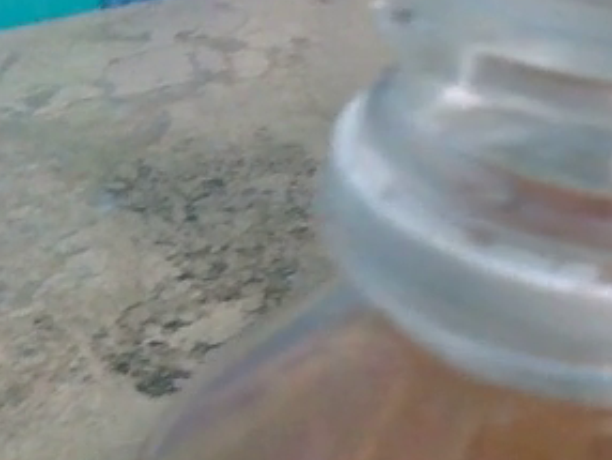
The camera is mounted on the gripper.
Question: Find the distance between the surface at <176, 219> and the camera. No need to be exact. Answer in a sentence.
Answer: Looking through the camera, the surface at <176, 219> is about 15 inches away.

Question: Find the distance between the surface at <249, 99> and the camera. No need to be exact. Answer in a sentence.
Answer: Looking through the camera, the surface at <249, 99> is about 19 inches away.

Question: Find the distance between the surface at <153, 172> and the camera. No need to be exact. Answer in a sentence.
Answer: Looking through the camera, the surface at <153, 172> is about 16 inches away.

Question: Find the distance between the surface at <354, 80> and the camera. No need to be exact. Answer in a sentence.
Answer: Looking through the camera, the surface at <354, 80> is about 20 inches away.

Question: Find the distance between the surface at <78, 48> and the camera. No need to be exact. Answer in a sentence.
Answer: Looking through the camera, the surface at <78, 48> is about 21 inches away.

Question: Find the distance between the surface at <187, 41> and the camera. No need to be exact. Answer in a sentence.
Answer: Looking through the camera, the surface at <187, 41> is about 21 inches away.

